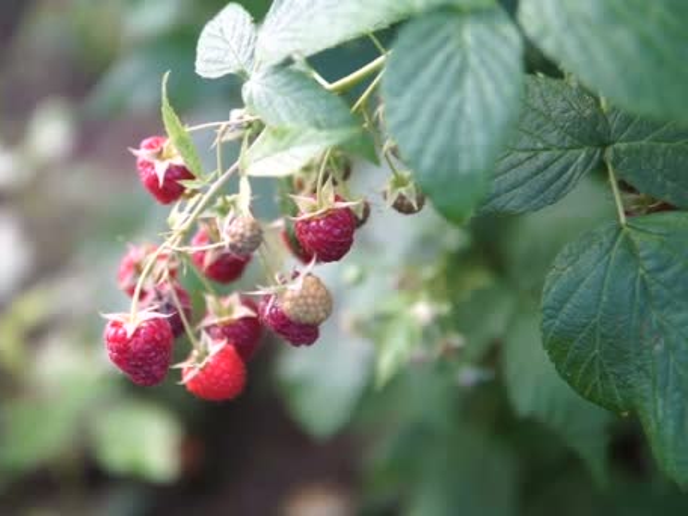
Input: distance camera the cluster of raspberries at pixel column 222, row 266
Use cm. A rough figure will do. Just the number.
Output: 38
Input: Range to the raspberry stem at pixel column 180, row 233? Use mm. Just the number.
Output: 347
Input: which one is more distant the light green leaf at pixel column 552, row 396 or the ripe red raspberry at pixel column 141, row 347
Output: light green leaf
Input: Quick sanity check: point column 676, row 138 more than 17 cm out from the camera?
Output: Yes.
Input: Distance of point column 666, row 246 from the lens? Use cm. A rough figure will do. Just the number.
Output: 33
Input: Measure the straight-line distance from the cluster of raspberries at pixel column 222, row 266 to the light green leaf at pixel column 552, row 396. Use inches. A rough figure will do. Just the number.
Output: 5
